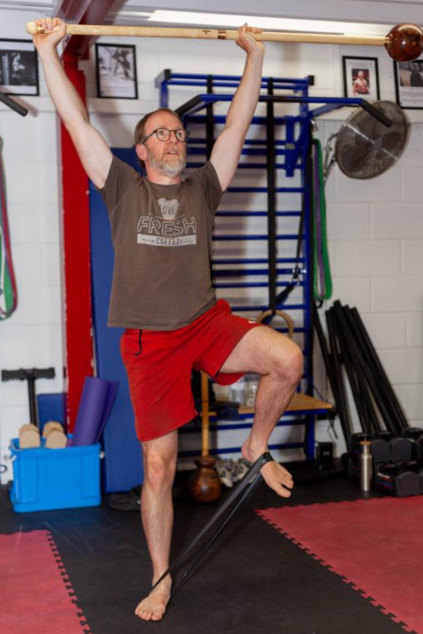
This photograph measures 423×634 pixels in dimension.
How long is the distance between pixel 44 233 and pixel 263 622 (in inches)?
114

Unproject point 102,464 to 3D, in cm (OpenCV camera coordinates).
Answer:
(-65, 88, 498)

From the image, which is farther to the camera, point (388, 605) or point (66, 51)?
point (66, 51)

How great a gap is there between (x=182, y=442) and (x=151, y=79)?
2.34 metres

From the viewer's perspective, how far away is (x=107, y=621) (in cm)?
315

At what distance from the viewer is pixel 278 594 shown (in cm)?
340

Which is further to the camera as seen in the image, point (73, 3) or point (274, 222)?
point (274, 222)

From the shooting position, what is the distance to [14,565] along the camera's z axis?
3.78m

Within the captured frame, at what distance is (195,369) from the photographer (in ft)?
11.0

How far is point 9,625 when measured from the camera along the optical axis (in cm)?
312

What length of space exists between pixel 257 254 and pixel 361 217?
2.65ft

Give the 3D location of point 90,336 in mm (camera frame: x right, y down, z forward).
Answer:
(-729, 116, 5032)

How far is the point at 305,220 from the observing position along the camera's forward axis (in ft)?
18.1

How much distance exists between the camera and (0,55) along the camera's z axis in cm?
499

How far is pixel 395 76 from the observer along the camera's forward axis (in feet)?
18.8

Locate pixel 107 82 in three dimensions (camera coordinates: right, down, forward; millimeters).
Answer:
(-642, -1450, 5182)

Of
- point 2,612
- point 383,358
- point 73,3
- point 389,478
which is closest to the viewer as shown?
point 2,612

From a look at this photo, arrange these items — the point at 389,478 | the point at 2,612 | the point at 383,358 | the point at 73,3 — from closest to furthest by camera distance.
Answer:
the point at 2,612
the point at 73,3
the point at 389,478
the point at 383,358

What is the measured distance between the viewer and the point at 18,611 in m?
3.25

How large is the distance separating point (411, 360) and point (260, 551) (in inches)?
97.1

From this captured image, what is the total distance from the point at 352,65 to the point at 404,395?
2.31 metres

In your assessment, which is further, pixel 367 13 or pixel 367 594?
pixel 367 13

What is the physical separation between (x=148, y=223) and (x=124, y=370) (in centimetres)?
179
